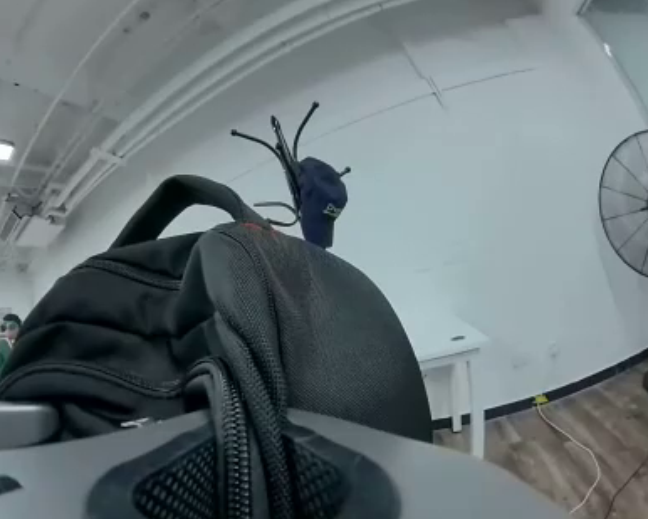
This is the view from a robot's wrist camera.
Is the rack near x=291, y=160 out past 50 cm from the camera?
yes
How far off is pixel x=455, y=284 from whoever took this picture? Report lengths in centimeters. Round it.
Its depth is about 151 cm.
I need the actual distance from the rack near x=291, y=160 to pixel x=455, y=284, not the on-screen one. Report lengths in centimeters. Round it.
Roughly 123 cm in a straight line.
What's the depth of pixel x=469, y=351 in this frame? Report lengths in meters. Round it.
Maybe 0.96 m.
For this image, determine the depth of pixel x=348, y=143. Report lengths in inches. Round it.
Its depth is about 67 in.
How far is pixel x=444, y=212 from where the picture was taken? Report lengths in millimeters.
About 1547 mm.
